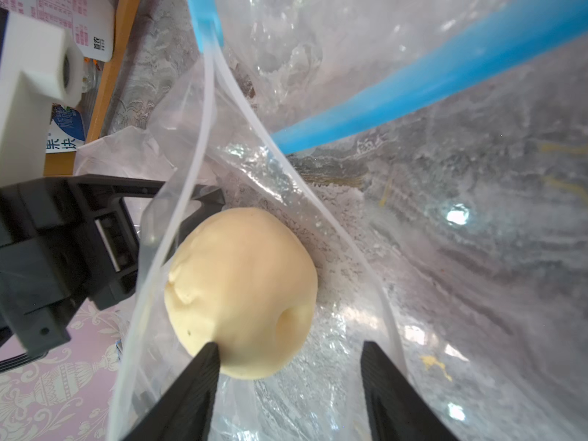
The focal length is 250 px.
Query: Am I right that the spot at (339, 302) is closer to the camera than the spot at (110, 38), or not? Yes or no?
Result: yes
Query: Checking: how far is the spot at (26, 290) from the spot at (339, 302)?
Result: Approximately 0.138 m.
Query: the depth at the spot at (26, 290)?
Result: Close to 0.097 m.
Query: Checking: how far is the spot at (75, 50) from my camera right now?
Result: Its depth is about 0.132 m.
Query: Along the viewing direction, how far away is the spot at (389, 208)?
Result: Maybe 0.109 m.
